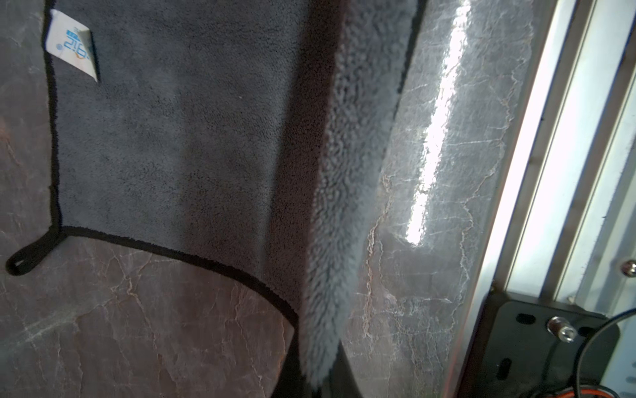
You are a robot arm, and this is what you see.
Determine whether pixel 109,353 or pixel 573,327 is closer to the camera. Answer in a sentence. Between pixel 109,353 and pixel 573,327, the one closer to the camera is pixel 573,327.
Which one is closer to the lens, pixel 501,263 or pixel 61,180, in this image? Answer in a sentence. Pixel 501,263 and pixel 61,180 differ in depth, and the closer of them is pixel 501,263.
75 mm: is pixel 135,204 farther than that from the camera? Yes.
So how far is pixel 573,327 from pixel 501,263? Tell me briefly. Straight-line distance, pixel 573,327 to pixel 501,263: 53 mm.
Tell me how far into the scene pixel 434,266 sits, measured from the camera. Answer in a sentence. Pixel 434,266 sits 146 mm from the camera.
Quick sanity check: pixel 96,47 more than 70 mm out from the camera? Yes.
